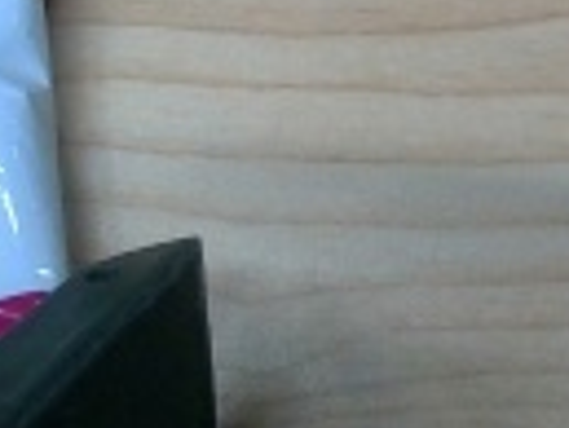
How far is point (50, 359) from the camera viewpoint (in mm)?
72

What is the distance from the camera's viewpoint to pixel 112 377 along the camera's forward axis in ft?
0.248

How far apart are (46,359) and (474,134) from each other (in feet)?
0.211

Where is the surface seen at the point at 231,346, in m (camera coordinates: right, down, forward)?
(-0.005, 0.015, 0.110)

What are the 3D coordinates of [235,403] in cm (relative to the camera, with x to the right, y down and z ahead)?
(-0.5, 2.1, 10.6)

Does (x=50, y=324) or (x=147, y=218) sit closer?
(x=50, y=324)

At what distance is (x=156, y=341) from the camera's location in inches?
3.22

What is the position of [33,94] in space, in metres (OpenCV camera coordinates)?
(-0.028, -0.014, 0.121)

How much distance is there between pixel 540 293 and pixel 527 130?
0.023m

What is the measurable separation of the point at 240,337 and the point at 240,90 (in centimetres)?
3.5

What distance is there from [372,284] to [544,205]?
0.023 m

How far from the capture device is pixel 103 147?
0.417ft

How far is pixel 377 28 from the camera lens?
12.9cm

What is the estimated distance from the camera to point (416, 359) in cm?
10.5

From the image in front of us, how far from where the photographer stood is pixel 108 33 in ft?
0.450

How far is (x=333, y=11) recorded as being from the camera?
13.2 cm

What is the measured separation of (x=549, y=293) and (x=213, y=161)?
0.045m

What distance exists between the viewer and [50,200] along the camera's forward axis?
0.115 meters

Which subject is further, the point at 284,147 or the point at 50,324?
the point at 284,147

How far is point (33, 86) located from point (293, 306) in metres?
0.041
